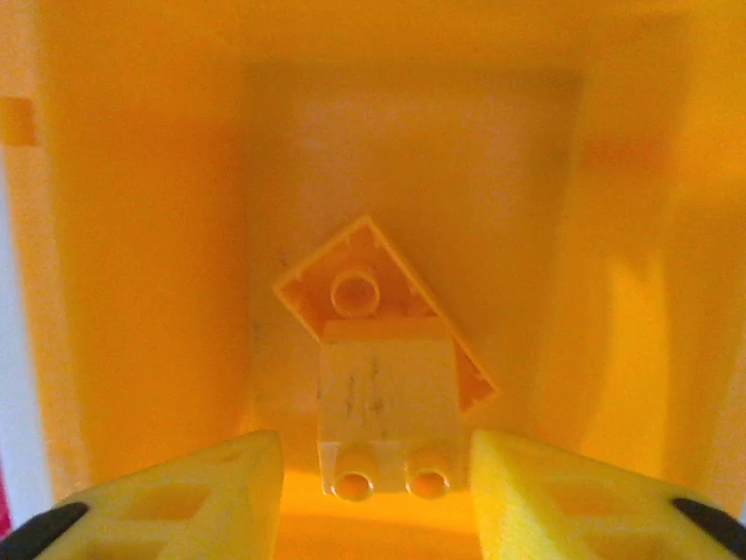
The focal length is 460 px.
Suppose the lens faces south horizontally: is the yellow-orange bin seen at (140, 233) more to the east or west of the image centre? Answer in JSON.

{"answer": "east"}

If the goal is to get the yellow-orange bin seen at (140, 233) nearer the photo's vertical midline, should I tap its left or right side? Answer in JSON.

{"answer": "left"}

